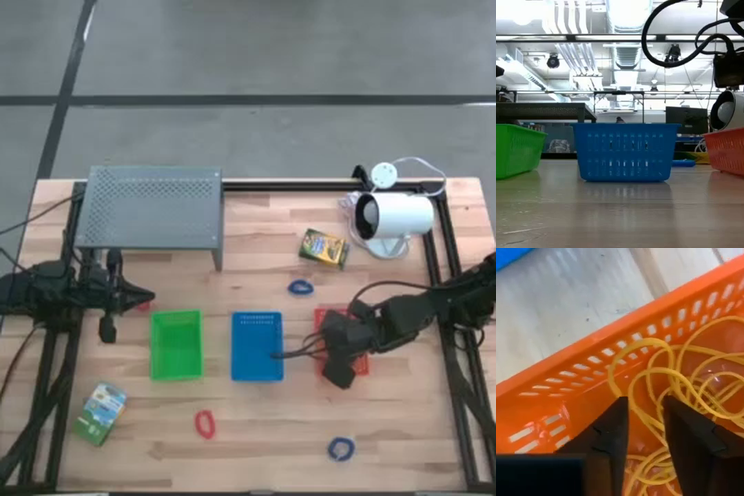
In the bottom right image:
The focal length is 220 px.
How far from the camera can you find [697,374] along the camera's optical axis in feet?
0.413

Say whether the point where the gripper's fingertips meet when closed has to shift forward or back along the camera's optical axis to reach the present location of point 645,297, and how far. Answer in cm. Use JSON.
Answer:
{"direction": "forward", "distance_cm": 2.8}

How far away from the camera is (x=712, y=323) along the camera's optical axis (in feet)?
0.400

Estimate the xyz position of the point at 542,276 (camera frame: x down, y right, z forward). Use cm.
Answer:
(-6.3, -5.1, 14.8)

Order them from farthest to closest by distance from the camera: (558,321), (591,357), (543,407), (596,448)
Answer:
1. (558,321)
2. (543,407)
3. (591,357)
4. (596,448)

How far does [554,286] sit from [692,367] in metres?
0.101

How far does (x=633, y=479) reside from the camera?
0.132 m

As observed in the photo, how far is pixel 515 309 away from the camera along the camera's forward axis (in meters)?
0.152

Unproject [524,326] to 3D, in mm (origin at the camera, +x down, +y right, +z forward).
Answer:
(-30, -63, 150)

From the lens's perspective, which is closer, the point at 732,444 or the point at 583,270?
the point at 732,444

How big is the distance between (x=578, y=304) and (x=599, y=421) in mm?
91

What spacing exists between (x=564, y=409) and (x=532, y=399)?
32 millimetres

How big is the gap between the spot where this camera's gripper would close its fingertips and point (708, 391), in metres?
0.039

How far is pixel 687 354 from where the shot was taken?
12.7 cm

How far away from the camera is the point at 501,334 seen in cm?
15.3

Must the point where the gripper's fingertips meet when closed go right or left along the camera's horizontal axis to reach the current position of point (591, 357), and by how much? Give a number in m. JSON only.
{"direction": "left", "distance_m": 0.027}

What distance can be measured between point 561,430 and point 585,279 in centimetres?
9.5

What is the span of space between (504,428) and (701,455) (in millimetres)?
83

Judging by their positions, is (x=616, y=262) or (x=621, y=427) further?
(x=616, y=262)

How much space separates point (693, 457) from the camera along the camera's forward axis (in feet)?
0.235

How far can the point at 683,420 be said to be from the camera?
7.8 cm

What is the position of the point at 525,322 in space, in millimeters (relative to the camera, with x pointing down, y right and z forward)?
(-33, -63, 150)

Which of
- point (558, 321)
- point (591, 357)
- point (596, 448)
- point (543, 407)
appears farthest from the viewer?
point (558, 321)

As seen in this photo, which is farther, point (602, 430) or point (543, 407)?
point (543, 407)

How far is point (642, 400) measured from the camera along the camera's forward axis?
0.133 metres

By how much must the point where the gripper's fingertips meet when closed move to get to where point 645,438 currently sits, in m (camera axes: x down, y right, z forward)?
(0.021, 0.000, 0.024)

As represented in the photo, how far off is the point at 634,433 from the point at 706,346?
0.218 ft
